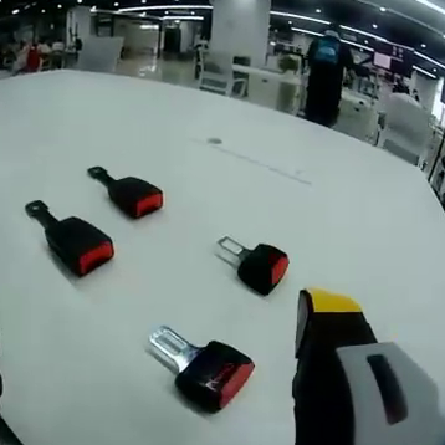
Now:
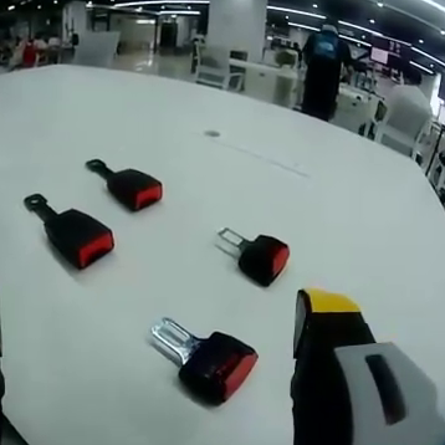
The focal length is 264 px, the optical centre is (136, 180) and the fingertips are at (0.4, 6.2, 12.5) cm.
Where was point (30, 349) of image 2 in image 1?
[30, 354]
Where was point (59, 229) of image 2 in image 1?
[59, 236]
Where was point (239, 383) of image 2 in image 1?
[235, 391]
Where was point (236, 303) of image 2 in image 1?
[234, 312]
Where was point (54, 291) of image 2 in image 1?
[54, 297]
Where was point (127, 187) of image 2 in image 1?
[128, 194]
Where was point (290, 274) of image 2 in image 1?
[289, 283]
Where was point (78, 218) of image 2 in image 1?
[79, 225]
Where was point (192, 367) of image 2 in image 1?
[188, 375]
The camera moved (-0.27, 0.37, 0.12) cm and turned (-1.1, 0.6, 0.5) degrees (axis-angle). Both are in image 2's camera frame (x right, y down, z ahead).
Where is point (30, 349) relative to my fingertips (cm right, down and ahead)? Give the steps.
Match in image 1: (30, 354)
Lens distortion: too large to triangulate
Estimated depth ≈ 17.7 cm
Right of the camera ≈ -9.0 cm
Down from the camera ≈ 14.4 cm
From the fingertips = (right, down, depth) − fingertips = (-9.0, 14.4, 17.7) − (0.4, 6.2, 12.5) = (-9.4, 8.2, 5.2) cm
Is that point where the fingertips would close? no
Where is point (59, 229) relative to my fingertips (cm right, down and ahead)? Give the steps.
Match in image 1: (59, 236)
Lens distortion: small
Corrected for the turn = (59, 236) rotated by (1.1, -0.6, -0.5) degrees = (57, 232)
Shift in y = 232 − 229 = 3 px, too small to triangulate
Estimated depth ≈ 27.9 cm
Right of the camera ≈ -8.6 cm
Down from the camera ≈ 5.4 cm
From the fingertips = (right, down, depth) − fingertips = (-8.6, 5.4, 27.9) − (0.4, 6.2, 12.5) = (-9.0, -0.8, 15.4) cm
Is that point where the fingertips would close? no
